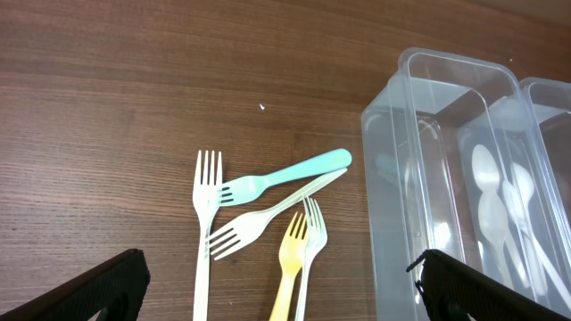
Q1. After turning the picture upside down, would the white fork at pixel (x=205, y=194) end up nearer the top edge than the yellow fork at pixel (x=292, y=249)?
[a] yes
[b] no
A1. [b] no

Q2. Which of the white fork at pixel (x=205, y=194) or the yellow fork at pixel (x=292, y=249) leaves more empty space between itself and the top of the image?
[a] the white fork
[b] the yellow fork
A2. [b] the yellow fork

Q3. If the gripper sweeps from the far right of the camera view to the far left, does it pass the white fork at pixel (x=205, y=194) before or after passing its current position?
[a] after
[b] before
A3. [a] after

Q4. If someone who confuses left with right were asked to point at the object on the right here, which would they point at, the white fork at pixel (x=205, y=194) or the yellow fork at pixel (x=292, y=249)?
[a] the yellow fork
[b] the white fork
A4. [b] the white fork

